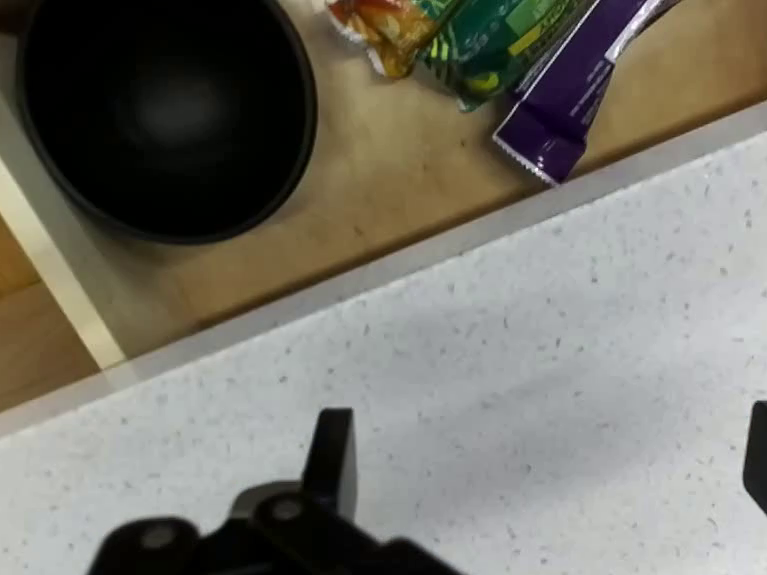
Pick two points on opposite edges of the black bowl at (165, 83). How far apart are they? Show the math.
Physical size ≈ 12.0 cm
Edge pixels: (24, 122), (315, 122)
Size in pixels = 315 - 24 = 291 px
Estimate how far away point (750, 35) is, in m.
0.354
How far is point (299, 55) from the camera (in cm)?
29.5
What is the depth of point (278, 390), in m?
0.252
